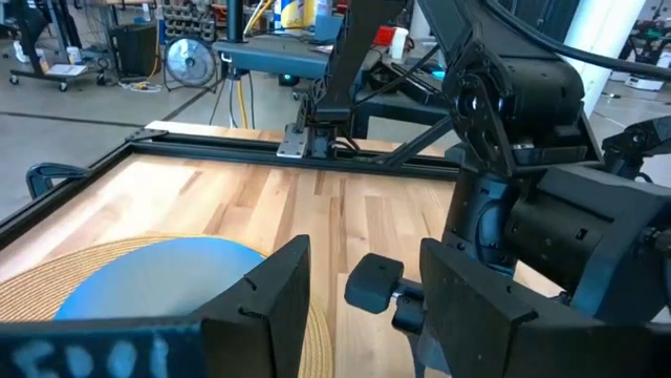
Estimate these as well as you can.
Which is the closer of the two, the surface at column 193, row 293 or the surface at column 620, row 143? surface at column 193, row 293
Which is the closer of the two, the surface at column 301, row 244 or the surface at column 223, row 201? surface at column 301, row 244
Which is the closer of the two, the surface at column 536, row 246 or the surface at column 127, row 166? surface at column 536, row 246
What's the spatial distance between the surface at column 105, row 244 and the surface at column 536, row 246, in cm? 46.3
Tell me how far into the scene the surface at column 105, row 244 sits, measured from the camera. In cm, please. 41.8
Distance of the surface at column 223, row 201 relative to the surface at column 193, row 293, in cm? 20.9
